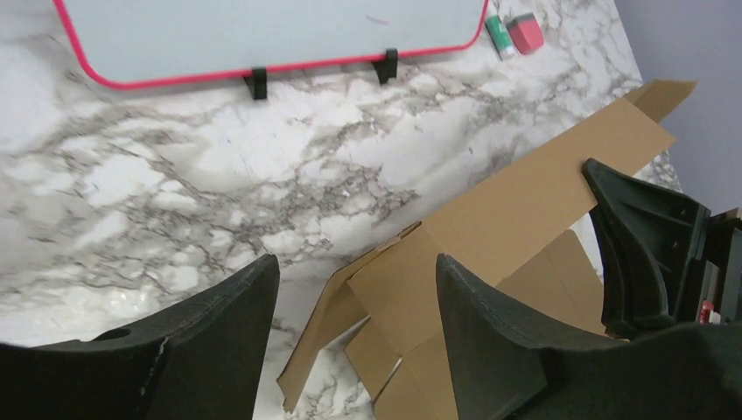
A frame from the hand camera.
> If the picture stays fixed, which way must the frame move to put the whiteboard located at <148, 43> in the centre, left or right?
left
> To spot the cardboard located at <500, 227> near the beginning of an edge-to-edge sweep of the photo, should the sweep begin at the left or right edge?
right
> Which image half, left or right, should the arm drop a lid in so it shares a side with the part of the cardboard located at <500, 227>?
right
